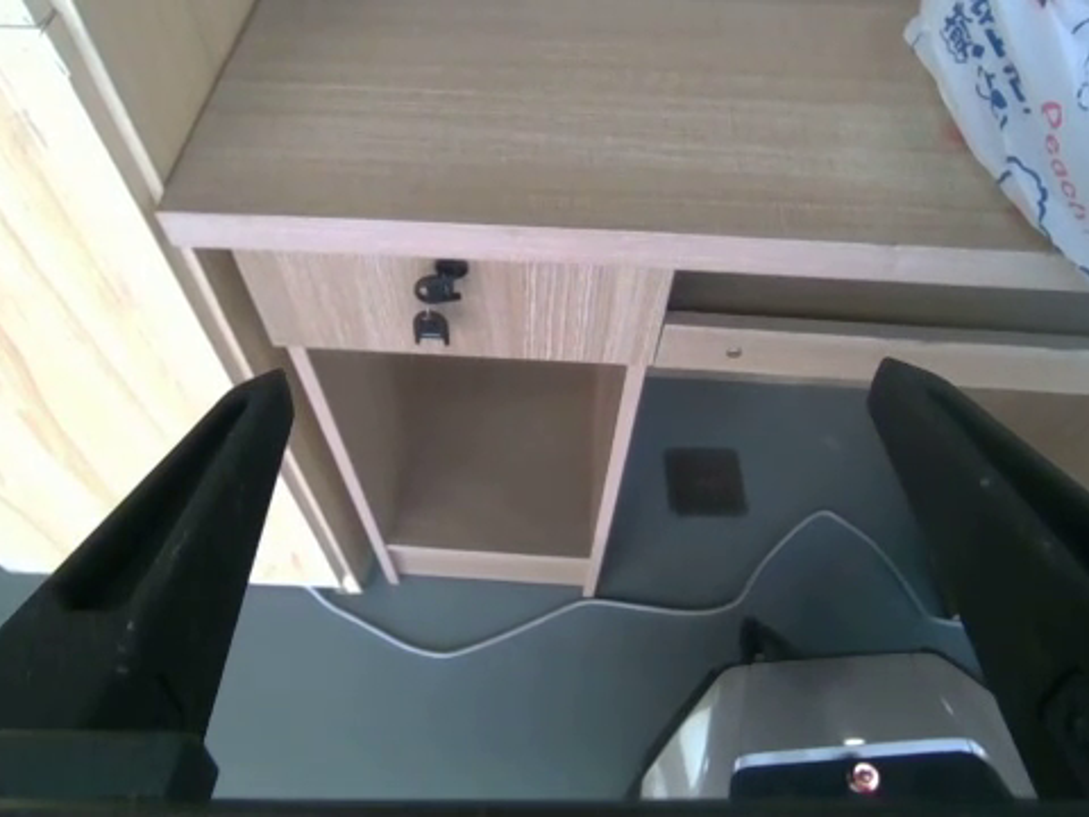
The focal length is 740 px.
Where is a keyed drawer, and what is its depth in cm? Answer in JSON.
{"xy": [454, 307], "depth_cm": 50.4}
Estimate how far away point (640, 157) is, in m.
0.462
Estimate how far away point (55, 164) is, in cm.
40.8
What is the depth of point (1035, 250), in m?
0.419
